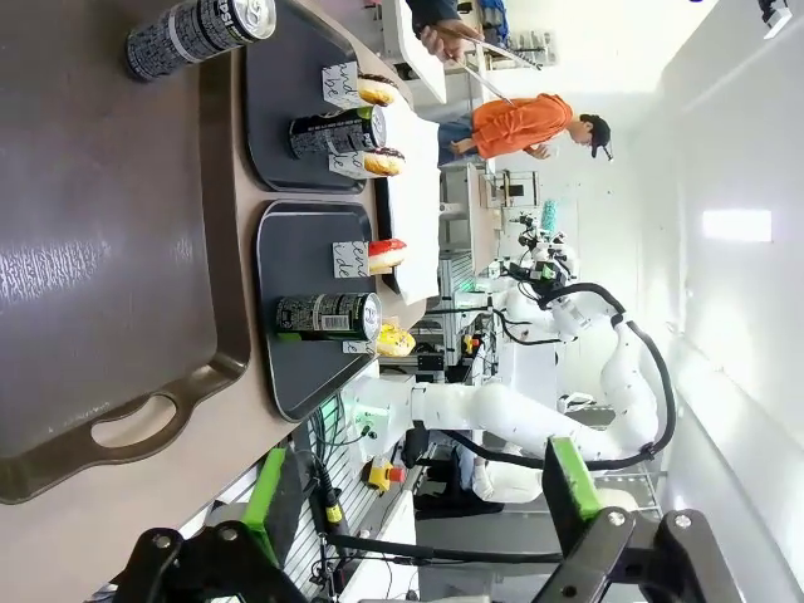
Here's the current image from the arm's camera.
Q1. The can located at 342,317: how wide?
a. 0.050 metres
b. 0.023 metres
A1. a

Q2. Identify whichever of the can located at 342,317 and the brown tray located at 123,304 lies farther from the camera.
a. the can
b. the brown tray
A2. a

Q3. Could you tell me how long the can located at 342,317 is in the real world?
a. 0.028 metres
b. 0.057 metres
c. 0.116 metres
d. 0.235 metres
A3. c

